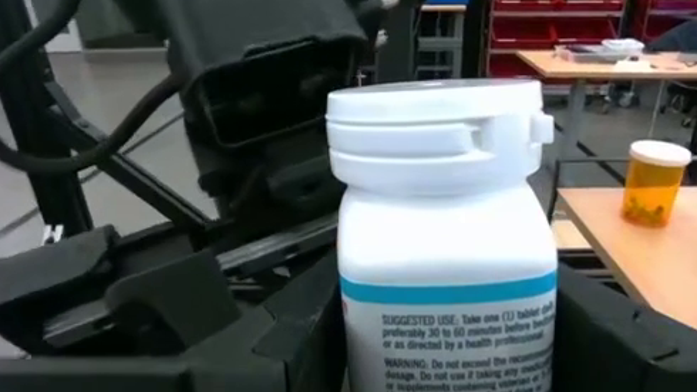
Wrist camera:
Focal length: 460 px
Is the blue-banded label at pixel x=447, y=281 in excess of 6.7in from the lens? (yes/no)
No.

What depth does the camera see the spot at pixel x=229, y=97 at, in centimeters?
12.9cm.

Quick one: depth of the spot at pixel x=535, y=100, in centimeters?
7.5cm.

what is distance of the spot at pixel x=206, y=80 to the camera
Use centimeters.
12.2cm.

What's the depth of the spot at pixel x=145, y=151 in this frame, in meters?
3.532m.

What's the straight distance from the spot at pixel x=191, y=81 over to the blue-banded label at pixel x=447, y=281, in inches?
3.5in.

